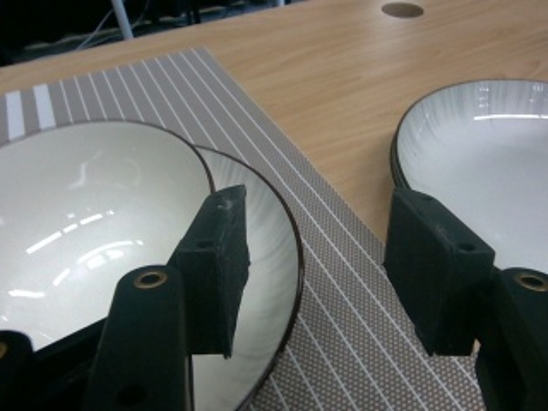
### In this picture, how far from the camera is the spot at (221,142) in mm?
277

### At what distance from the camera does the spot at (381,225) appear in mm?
219

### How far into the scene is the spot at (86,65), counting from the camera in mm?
367

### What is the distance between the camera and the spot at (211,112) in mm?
305

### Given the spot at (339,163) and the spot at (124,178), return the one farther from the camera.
spot at (339,163)

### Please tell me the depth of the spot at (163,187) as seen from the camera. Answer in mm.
171

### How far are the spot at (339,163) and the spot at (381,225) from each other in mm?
59

